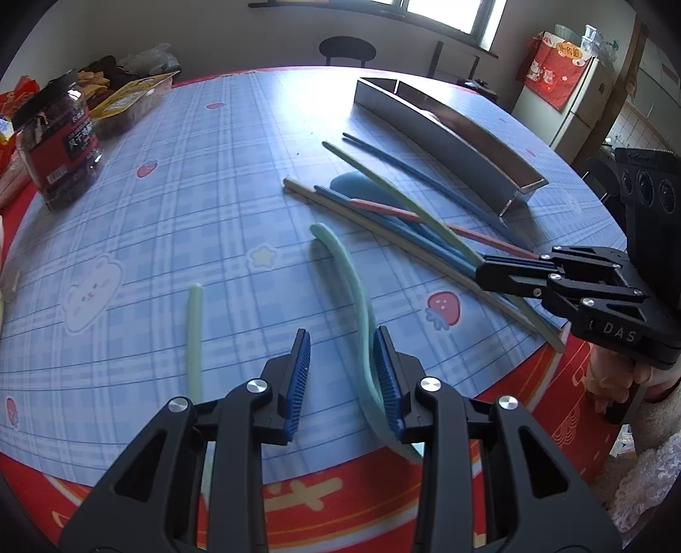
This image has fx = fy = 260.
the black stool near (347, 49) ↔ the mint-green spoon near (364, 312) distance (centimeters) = 119.7
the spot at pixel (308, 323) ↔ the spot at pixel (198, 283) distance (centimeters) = 7.0
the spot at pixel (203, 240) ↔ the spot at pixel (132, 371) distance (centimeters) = 9.7
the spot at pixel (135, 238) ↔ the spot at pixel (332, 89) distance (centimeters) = 36.9
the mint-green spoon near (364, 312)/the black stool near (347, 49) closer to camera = mint-green spoon
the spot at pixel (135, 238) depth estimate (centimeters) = 15.1
